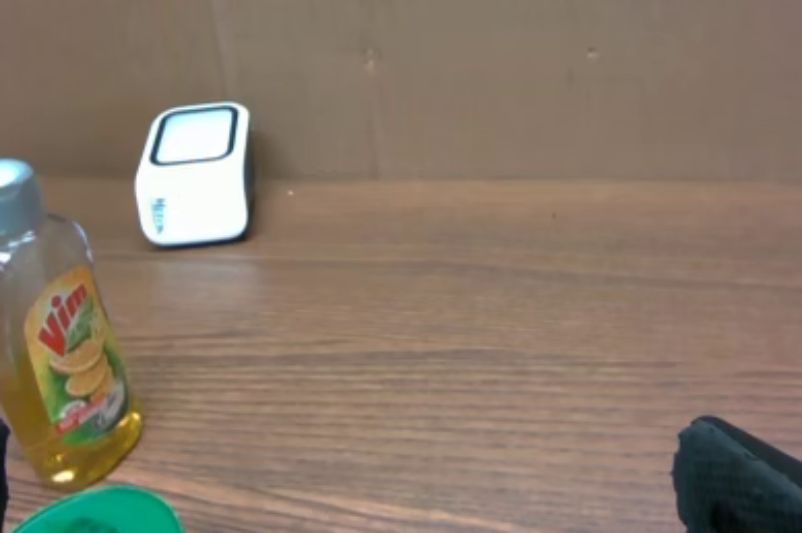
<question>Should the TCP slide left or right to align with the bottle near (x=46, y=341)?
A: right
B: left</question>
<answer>B</answer>
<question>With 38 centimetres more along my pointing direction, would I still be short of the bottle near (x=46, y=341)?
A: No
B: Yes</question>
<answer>A</answer>
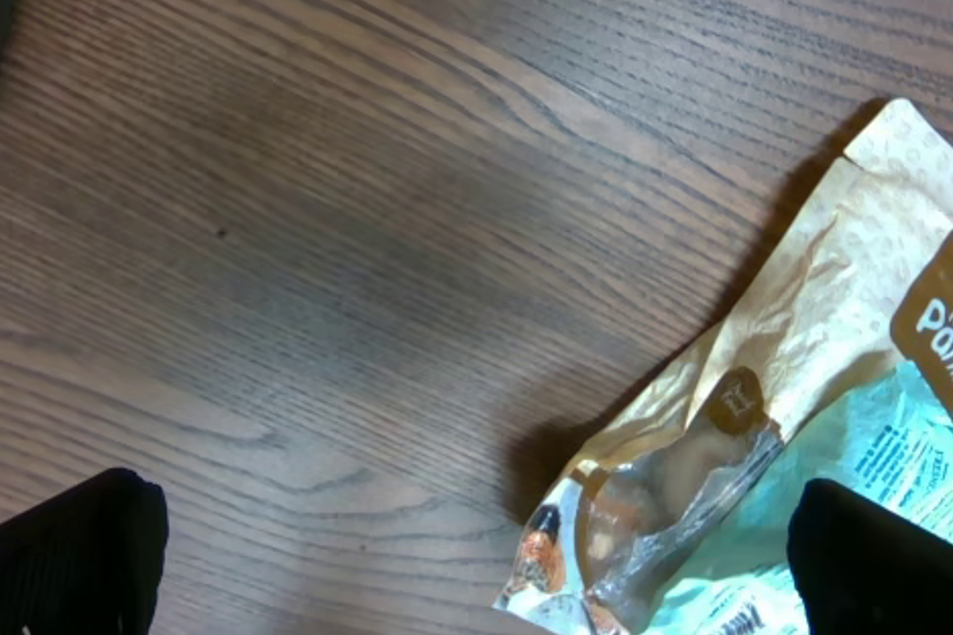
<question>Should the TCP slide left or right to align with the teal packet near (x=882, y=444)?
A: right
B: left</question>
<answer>A</answer>
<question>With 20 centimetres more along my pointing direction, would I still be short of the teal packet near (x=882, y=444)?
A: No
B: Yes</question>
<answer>A</answer>
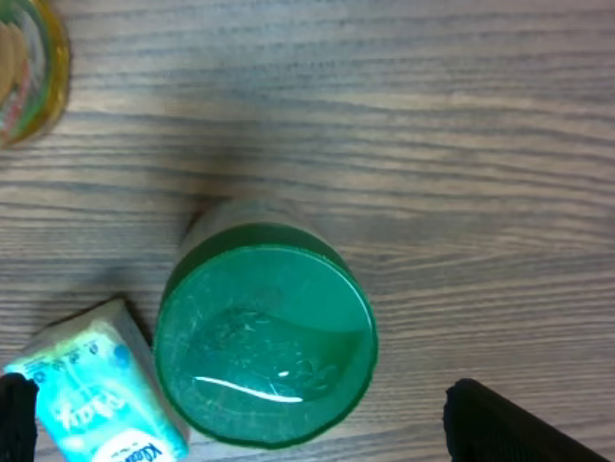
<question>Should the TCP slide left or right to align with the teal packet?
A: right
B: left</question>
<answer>B</answer>
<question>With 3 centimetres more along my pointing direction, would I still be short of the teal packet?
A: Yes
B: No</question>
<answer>A</answer>
